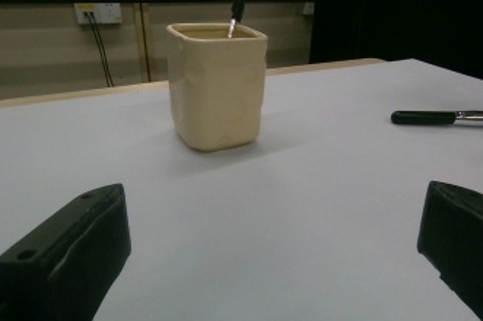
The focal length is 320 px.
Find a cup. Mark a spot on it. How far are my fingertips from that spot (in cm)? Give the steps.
Where the fingertips would meet: at (269, 195), depth ~ 11.4 cm
Cup: at (218, 83), depth ~ 28.2 cm
Forward = object depth - fingertip depth = 28.2 - 11.4 = 16.8 cm
Right of the fingertips ~ -3.2 cm
Down from the fingertips ~ -8.9 cm
Total distance = sqrt(forward**2 + right**2 + down**2) = sqrt(16.8**2 + (-3.2)**2 + (-8.9)**2) = 19.3 cm
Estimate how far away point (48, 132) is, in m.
0.349
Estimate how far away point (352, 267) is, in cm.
21.1
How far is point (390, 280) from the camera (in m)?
0.204
